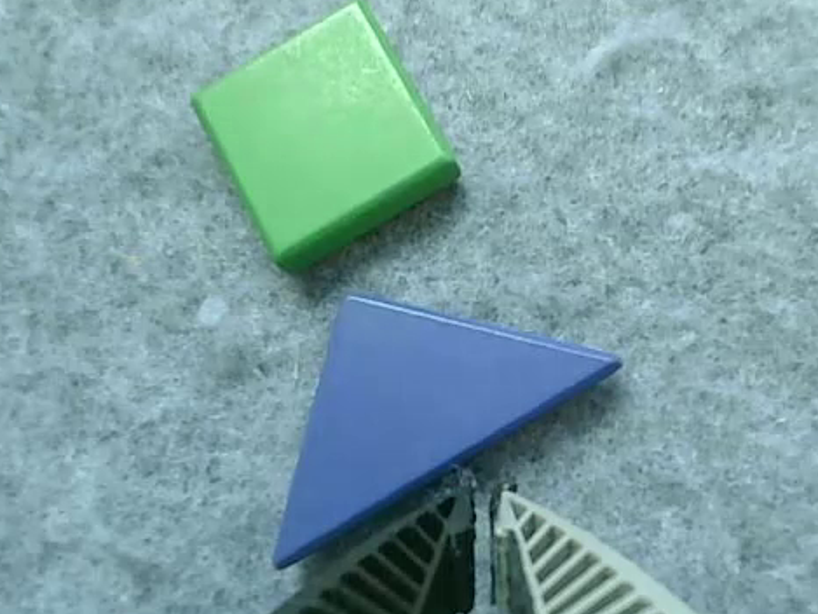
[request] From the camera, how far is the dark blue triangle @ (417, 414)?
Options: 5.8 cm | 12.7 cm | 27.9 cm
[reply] 12.7 cm
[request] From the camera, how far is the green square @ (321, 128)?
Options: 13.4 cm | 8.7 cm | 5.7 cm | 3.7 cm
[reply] 13.4 cm
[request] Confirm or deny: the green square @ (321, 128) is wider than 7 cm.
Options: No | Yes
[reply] No
